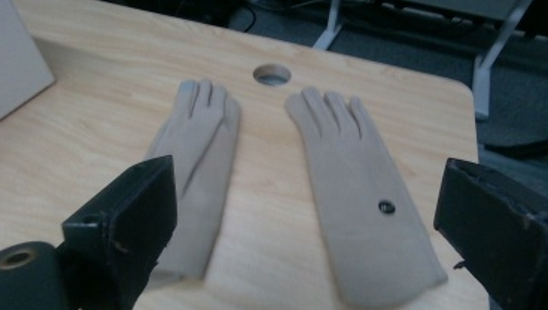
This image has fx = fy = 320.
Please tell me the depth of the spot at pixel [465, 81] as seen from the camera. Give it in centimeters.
151.2 cm.
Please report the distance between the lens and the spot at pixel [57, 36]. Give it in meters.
0.464 m.
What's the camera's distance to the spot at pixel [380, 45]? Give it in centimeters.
168.3 cm.
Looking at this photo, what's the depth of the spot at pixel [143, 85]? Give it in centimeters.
39.7 cm.
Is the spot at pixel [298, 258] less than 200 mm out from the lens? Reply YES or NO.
NO.
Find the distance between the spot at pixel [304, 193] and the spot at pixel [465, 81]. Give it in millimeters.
1537 mm.
